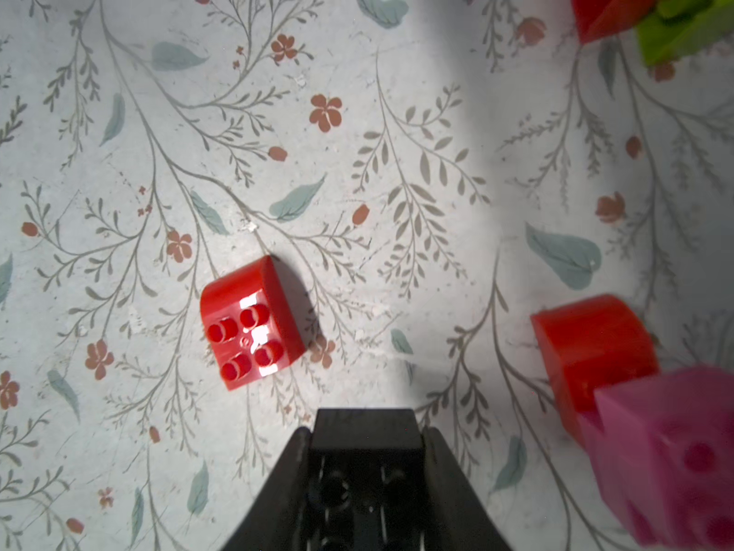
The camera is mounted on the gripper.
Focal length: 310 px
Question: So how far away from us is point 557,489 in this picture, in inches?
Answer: 5.3 in

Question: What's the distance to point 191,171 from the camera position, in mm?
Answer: 154 mm

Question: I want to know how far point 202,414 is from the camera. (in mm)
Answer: 158 mm

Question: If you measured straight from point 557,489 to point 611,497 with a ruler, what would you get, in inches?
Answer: 1.3 in

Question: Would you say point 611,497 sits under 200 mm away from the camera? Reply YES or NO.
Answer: YES

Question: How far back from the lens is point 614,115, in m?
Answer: 0.125 m

